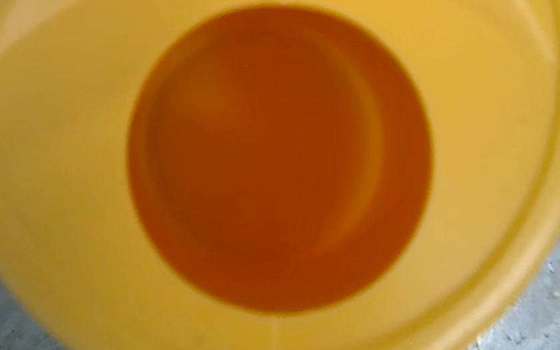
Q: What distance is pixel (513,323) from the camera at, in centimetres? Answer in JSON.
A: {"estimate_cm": 19}
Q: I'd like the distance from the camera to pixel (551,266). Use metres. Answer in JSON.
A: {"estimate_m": 0.20}
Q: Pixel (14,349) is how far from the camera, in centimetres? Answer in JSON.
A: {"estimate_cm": 17}
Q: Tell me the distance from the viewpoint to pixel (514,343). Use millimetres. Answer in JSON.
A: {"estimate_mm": 193}
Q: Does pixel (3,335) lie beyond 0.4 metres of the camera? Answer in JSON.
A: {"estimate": false}
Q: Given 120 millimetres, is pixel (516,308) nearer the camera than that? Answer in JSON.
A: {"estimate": false}
